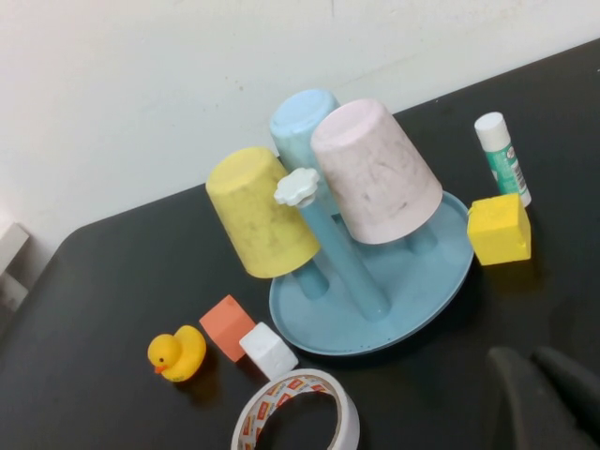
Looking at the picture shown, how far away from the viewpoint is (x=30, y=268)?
0.826m

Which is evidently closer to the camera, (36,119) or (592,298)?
(592,298)

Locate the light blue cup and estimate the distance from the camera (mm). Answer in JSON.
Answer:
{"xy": [300, 118], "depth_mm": 396}

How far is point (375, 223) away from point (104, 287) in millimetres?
375

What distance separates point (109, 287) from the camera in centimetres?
62.3

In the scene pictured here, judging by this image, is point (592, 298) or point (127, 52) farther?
point (127, 52)

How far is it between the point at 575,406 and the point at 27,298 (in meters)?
0.716

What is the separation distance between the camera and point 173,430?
0.426 m

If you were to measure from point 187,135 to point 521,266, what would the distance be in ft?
1.317

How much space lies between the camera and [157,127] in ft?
2.105

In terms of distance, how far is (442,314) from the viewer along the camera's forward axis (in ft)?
1.251

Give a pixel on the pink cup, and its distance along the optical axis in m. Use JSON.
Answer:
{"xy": [375, 173], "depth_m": 0.351}

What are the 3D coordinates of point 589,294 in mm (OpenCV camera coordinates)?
(177, 37, 341)

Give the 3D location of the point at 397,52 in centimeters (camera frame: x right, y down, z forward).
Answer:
(10.1, -17.4, 55.0)

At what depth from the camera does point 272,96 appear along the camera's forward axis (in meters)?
0.596

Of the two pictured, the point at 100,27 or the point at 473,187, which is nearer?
the point at 473,187

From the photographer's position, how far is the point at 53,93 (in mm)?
630

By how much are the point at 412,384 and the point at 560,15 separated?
366mm

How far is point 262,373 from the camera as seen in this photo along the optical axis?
1.377ft

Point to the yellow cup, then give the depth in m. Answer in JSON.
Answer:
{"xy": [262, 212], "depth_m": 0.372}
